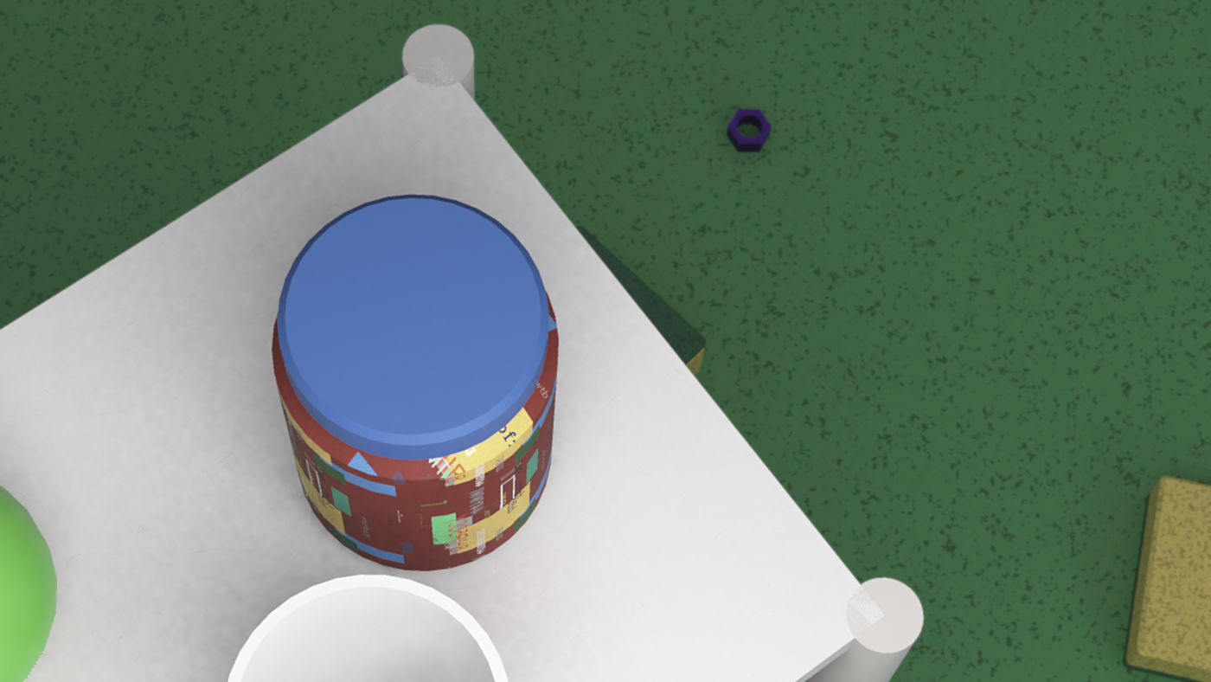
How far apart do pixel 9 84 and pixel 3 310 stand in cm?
12.3

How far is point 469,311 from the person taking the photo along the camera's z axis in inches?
23.03

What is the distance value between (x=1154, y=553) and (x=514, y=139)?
373mm

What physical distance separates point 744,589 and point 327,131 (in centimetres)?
18.6

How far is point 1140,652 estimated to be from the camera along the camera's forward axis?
3.591 feet

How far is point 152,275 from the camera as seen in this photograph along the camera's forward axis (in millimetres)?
699

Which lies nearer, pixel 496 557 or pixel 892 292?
pixel 496 557

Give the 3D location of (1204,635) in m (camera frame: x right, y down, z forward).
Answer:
(0.274, 0.135, 1.097)

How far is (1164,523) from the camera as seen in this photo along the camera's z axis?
111.7 cm

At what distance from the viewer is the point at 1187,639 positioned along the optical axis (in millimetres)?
1096

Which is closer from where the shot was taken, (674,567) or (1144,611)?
(674,567)

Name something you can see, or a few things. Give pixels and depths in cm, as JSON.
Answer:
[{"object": "jar", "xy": [418, 380], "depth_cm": 57.8}]

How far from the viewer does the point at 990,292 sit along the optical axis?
1188 millimetres

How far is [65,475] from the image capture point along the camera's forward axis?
67.6 cm

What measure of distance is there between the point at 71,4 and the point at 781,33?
0.364 m

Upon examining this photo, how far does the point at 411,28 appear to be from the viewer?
4.028ft

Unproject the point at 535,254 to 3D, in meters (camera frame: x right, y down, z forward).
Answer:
(-0.021, -0.025, 0.707)

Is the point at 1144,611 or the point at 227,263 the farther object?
the point at 1144,611
